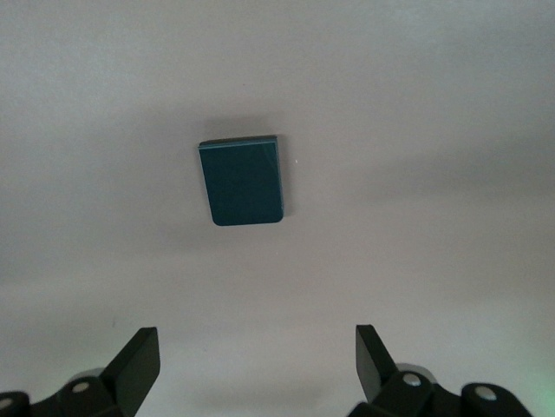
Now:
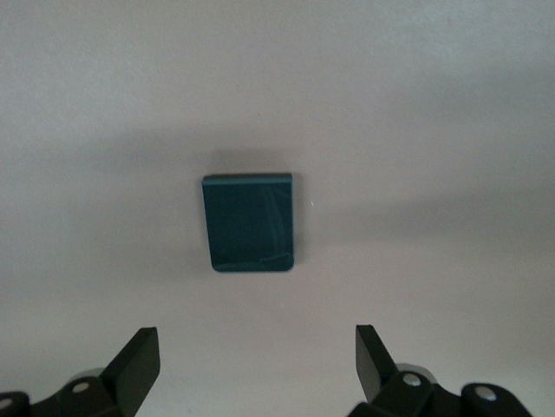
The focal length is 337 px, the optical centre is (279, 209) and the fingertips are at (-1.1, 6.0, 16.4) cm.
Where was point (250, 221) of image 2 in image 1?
[242, 179]
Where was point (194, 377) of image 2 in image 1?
[206, 321]
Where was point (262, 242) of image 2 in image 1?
[254, 197]
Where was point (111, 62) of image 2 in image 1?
[112, 46]
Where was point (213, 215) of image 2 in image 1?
[210, 175]
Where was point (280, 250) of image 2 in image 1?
[270, 204]
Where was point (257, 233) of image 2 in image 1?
[250, 189]
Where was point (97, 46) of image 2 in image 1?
[99, 33]
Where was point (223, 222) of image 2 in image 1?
[219, 182]
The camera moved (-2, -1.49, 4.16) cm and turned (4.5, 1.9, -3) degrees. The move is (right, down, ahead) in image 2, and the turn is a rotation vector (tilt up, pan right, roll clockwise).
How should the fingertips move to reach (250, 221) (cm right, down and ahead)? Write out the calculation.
In image 1: (242, 179)
Lens distortion: small
With the camera's turn undone = (242, 179) rotated by (-4.5, -1.9, 3) degrees = (232, 203)
Disparity in x = 232 - 250 = -18 px
Pixels from centre = 232 - 279 = -47 px
Depth = (focal length · move right - pixels from centre · move ahead) / disparity = (337 · (-2) - (-47) · 4.16) / (-18) = (-674 - (-195.52)) / (-18) = -478.48 / (-18) = 26.6 cm
Right of the camera = (x - centre x) · depth / focal length = (250 - 279) · 26.6 / 337 = -2.3 cm
Down from the camera = (y - centre y) · depth / focal length = (221 - 209) · 26.6 / 337 = 0.9 cm
Offset = (right, down, depth) - fingertips = (-2.3, 0.9, 26.6) - (-1.1, 6.0, 16.4) = (-1.2, -5.1, 10.2) cm
Would closing now pinch that exact spot? no
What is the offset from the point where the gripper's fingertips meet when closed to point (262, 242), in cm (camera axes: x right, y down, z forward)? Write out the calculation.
In image 1: (254, 197)
Lens distortion: small
With the camera's turn undone = (254, 197) rotated by (-4.5, -1.9, 3) degrees = (243, 222)
Disparity in y = 222 - 242 = -20 px
Pixels from centre = 222 - 209 = 13 px
Depth = (focal length · move down - pixels from centre · move ahead) / disparity = (337 · (-1.49) - 13 · 4.16) / (-20) = (-502.13 - 54.08) / (-20) = -556.21 / (-20) = 27.8 cm
Right of the camera = (x - centre x) · depth / focal length = (262 - 279) · 27.8 / 337 = -1.4 cm
Down from the camera = (y - centre y) · depth / focal length = (242 - 209) · 27.8 / 337 = 2.7 cm
Offset = (right, down, depth) - fingertips = (-1.4, 2.7, 27.8) - (-1.1, 6.0, 16.4) = (-0.3, -3.3, 11.4) cm
Would closing now pinch that exact spot? no
